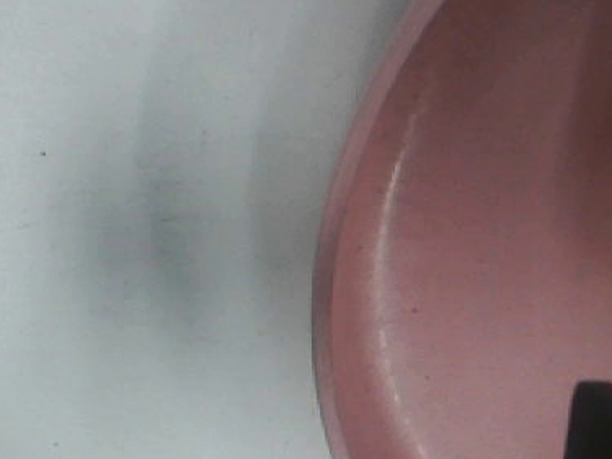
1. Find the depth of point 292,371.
Looks like 17.9 centimeters.
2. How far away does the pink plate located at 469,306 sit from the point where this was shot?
It's about 18.0 centimeters away.
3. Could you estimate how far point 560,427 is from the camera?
Roughly 19.3 centimeters from the viewpoint.
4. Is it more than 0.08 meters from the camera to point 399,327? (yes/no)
yes
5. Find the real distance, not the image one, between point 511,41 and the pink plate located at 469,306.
They're about 5.6 centimeters apart.
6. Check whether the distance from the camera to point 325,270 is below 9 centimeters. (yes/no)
no
